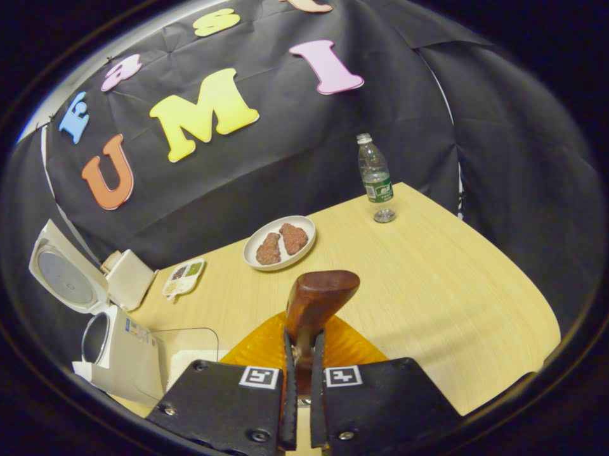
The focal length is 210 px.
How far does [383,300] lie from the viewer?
28.4 centimetres

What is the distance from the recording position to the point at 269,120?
0.579m

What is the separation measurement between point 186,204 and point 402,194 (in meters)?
0.725

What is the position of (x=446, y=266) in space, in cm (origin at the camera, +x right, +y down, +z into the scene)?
(24.1, 7.3, 27.9)

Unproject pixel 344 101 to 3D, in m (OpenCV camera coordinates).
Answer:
(0.137, -0.492, 0.564)

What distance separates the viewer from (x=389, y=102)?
0.567 meters

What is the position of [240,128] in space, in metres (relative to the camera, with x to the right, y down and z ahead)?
(-0.212, -0.379, 0.582)

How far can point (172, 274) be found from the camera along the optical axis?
0.601m

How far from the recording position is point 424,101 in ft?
1.804

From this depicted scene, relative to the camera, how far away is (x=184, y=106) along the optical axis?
0.510 metres

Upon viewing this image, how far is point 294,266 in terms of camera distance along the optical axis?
17.40 inches

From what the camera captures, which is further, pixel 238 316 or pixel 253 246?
pixel 253 246

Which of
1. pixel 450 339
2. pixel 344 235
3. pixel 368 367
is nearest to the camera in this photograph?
pixel 368 367

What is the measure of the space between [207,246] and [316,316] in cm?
76.9

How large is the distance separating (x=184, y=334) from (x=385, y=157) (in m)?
0.876

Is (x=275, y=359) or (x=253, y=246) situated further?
(x=253, y=246)

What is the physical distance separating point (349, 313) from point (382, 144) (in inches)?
25.48

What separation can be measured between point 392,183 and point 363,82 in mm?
462

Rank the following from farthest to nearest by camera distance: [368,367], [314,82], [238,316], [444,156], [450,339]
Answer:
[444,156], [314,82], [238,316], [450,339], [368,367]

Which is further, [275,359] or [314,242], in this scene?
[314,242]

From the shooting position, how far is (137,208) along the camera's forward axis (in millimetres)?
622

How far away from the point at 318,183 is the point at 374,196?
0.312 metres

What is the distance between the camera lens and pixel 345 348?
0.285 feet
